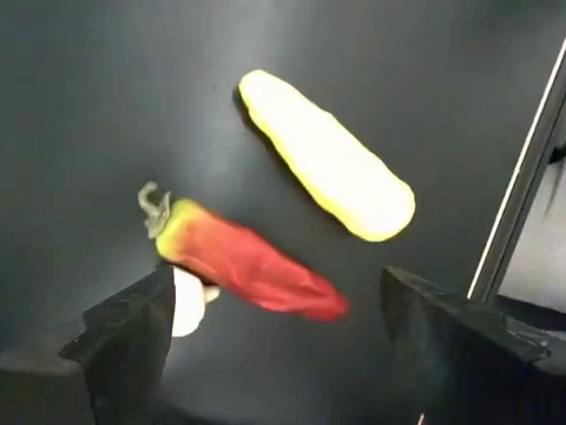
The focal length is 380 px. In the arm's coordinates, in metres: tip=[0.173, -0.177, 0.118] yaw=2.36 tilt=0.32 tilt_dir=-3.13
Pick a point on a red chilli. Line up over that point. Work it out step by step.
Red chilli: at (248, 266)
Going straight down, the gripper lands at: (225, 231)
Gap right in the picture ≈ 0.012 m
Gap up in the picture ≈ -0.019 m
Picture right, in the arm's axes = (cos(yaw), sin(yaw)) = (cos(2.36), sin(2.36)) = (-0.710, 0.704)
Picture up, in the arm's axes = (-sin(yaw), cos(yaw)) = (-0.704, -0.710)
Move = gap right * picture right + gap up * picture up = 0.012 * (-0.710, 0.704) + (-0.019) * (-0.704, -0.710) = (0.005, 0.022) m
Target = tip + move = (0.173, -0.177) + (0.005, 0.022) = (0.178, -0.155) m
Length of the move = sqrt(0.005^2 + 0.022^2) = 0.023 m
Lined up before the move (within 0.02 m)? 0.023 >= 0.02, so no
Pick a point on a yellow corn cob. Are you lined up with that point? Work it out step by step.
Yellow corn cob: at (327, 155)
Going straight down, the gripper lands at: (225, 231)
Gap right in the picture ≈ 0.057 m
Gap up in the picture ≈ 0.039 m
Picture right, in the arm's axes = (cos(yaw), sin(yaw)) = (cos(2.36), sin(2.36)) = (-0.710, 0.704)
Picture up, in the arm's axes = (-sin(yaw), cos(yaw)) = (-0.704, -0.710)
Move = gap right * picture right + gap up * picture up = 0.057 * (-0.710, 0.704) + 0.039 * (-0.704, -0.710) = (-0.068, 0.012) m
Target = tip + move = (0.173, -0.177) + (-0.068, 0.012) = (0.105, -0.165) m
Length of the move = sqrt((-0.068)^2 + 0.012^2) = 0.069 m
Lined up (within 0.02 m)? 0.069 >= 0.02, so no
